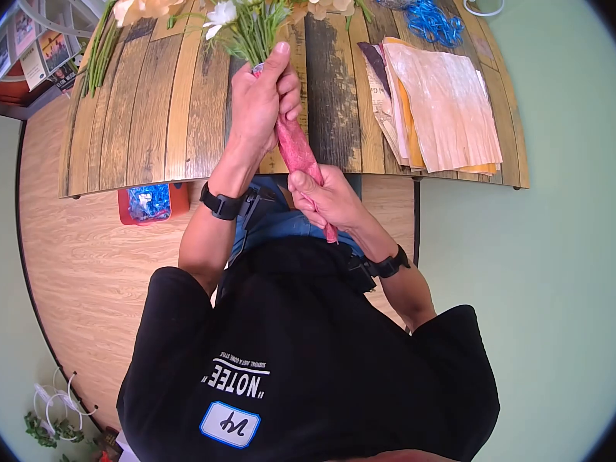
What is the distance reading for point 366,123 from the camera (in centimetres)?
37.0

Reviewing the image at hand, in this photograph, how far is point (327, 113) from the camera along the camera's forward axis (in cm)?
36.1

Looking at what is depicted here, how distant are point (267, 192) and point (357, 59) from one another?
0.310 meters

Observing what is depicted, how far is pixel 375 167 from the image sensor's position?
14.95 inches

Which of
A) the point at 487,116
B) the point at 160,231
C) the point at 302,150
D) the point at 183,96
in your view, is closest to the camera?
the point at 302,150

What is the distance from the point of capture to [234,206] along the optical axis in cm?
29.4

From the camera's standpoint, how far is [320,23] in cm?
33.7

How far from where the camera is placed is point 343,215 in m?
0.322

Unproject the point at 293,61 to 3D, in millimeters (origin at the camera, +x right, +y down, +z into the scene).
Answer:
(-24, -299, 341)

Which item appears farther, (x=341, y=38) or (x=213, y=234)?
(x=341, y=38)

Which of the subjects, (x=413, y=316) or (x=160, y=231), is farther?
(x=160, y=231)

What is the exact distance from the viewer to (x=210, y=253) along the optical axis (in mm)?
322

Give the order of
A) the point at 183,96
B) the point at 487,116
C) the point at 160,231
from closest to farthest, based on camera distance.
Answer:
the point at 183,96, the point at 487,116, the point at 160,231

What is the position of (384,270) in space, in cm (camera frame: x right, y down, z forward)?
(12.8, 6.6, 38.3)

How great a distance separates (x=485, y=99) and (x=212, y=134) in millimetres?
597

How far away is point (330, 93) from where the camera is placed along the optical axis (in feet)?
1.174

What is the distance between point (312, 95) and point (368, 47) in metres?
0.163

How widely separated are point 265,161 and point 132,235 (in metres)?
1.094

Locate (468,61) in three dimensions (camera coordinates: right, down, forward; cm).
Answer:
(39.0, -40.3, 36.1)

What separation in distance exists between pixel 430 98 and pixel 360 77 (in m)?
0.145

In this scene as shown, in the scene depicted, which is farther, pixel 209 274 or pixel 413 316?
pixel 413 316

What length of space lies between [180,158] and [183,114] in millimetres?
80

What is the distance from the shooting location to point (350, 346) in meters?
0.240
